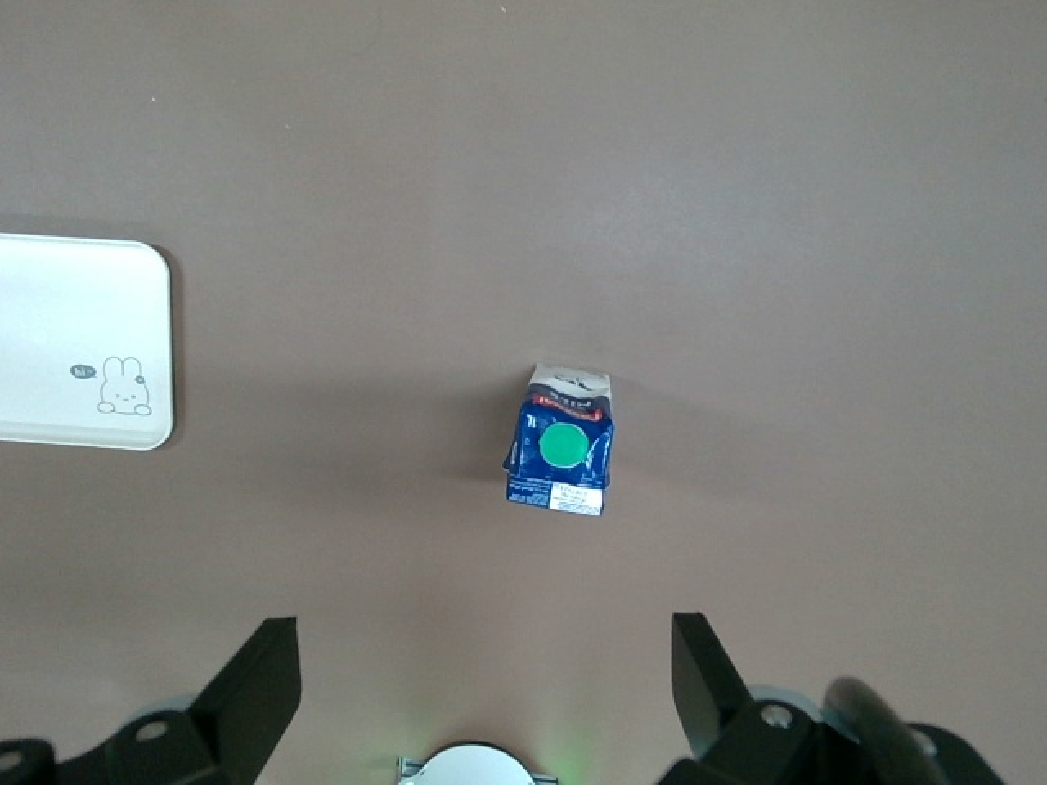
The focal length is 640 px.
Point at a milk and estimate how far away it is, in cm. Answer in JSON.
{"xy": [560, 450], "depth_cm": 45.7}
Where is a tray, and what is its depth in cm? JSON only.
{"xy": [74, 344], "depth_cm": 67.1}
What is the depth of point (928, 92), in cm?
58.8
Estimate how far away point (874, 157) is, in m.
0.60
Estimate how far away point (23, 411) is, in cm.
68.7
